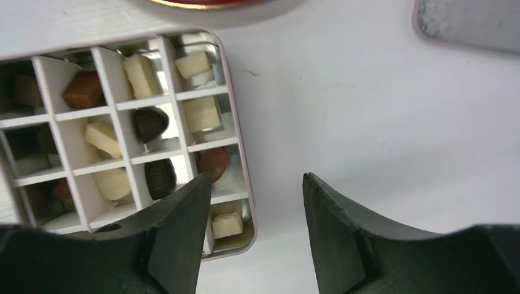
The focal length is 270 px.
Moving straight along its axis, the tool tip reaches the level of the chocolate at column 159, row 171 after 5.0 cm.
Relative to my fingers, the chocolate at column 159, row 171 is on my left.
